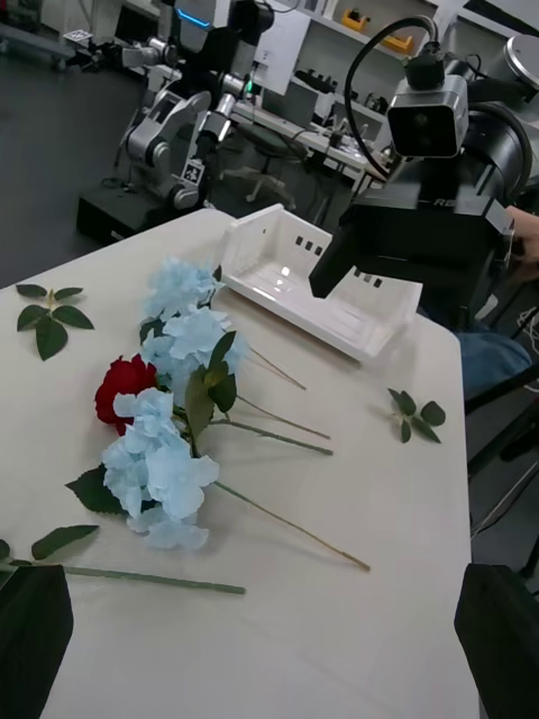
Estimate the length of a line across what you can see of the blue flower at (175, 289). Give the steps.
True size ≈ 10.7 cm
Opposite edges: (148, 315), (200, 267)
Size in pixels = √((200 − 148)² + (315 − 267)²) = 71 px
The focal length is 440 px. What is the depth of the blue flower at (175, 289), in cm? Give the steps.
Distance = focal length × true size / size in pixels = 440 × 10.7 / 71 = 66.3 cm
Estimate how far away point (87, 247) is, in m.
2.25
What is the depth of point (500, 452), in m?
1.22
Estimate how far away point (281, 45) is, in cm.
258.1
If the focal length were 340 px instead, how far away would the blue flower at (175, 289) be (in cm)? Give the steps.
Distance = focal length × true size / size in pixels = 340 × 10.7 / 71 = 51.2 cm
